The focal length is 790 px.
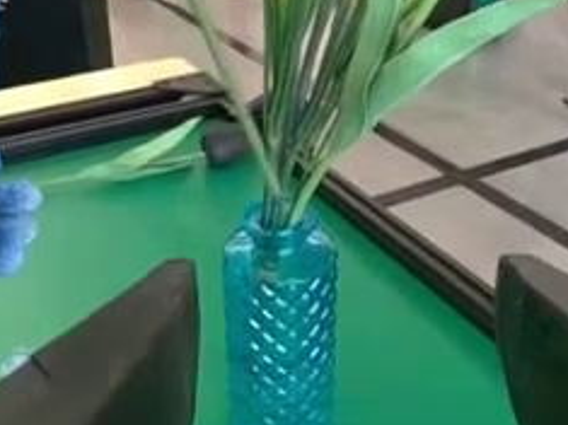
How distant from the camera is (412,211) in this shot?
2.237m

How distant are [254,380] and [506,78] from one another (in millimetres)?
2902

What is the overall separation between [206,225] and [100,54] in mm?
2214

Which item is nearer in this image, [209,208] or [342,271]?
[342,271]

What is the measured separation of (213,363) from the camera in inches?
18.37

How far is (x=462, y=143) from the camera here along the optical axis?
8.542 ft

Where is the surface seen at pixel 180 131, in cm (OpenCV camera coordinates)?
(-9.2, -7.2, 68.6)

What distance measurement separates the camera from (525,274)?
0.098 meters

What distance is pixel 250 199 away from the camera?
63.1cm

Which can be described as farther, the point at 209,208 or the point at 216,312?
the point at 209,208

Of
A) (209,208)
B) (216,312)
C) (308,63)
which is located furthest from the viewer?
(209,208)

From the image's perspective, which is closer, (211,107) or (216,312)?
(216,312)

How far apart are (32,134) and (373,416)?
1.415 feet

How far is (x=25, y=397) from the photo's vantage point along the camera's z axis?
6.8 centimetres

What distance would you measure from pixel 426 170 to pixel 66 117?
183.4 centimetres

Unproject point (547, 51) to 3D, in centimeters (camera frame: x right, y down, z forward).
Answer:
(111.5, -68.5, 333.4)

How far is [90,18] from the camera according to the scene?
2.573 meters

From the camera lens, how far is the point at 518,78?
3.077 meters

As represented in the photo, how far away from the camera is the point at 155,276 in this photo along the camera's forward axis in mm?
98

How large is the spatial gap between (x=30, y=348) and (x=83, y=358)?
43.3cm

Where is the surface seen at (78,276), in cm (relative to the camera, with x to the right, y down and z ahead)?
(-14.3, 4.4, 54.5)

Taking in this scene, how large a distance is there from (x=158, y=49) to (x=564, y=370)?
3453 mm

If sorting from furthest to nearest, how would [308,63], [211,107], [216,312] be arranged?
[211,107], [216,312], [308,63]
